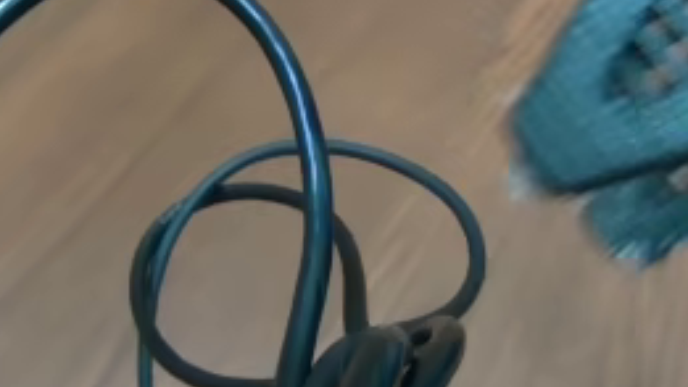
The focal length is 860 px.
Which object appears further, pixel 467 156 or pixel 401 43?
pixel 401 43

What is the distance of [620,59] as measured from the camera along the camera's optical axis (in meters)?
0.125

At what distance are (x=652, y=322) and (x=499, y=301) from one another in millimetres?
92

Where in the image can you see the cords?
(249, 243)

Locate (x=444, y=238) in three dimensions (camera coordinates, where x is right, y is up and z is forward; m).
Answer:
(0.067, -0.031, 0.584)

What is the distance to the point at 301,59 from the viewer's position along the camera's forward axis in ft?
2.377

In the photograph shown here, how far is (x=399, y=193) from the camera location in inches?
24.20

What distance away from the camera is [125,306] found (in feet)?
1.840

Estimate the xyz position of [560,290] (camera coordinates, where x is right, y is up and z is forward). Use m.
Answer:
(0.137, -0.063, 0.549)

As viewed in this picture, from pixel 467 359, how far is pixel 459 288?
54 millimetres

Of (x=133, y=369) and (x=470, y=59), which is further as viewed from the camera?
(x=470, y=59)

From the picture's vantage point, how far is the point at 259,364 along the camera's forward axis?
52.5 cm

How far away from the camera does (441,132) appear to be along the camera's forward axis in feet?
2.140

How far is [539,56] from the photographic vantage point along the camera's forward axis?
0.706 m

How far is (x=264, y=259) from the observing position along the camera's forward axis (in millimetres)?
580

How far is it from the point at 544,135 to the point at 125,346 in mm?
456

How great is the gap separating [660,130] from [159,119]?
59.8cm

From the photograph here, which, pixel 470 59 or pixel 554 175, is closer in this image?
pixel 554 175
